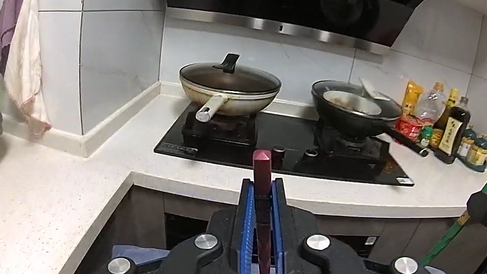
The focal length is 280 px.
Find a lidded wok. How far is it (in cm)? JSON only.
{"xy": [229, 90], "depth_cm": 77.5}
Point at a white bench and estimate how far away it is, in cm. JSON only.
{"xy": [68, 196], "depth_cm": 46.6}
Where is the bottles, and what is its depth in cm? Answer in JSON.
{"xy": [442, 122], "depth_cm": 99.8}
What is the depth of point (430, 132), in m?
1.02
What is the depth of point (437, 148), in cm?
98.8
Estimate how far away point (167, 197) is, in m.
0.65
